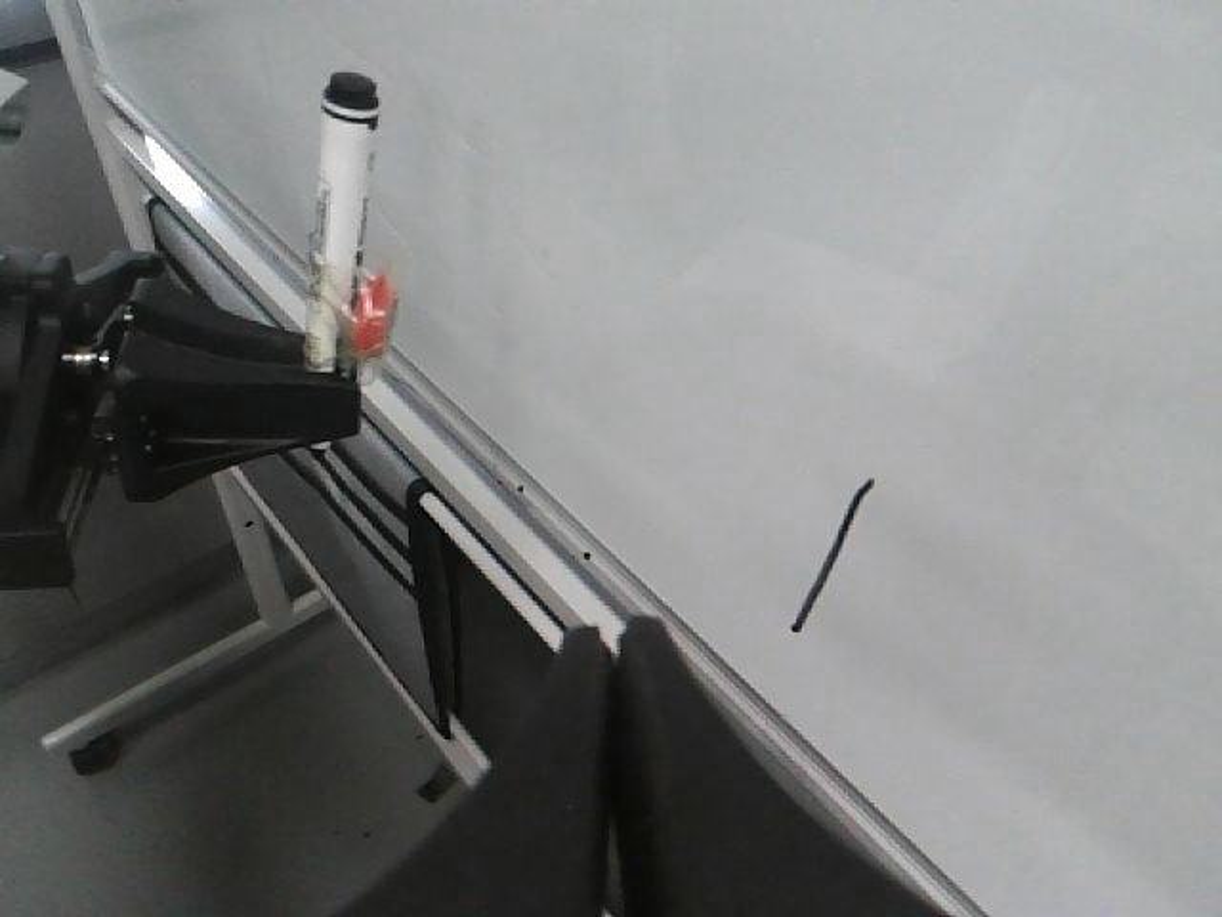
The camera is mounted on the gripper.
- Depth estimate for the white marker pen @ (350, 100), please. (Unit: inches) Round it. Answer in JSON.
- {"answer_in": 10}
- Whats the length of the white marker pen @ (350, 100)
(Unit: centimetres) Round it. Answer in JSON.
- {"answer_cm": 9}
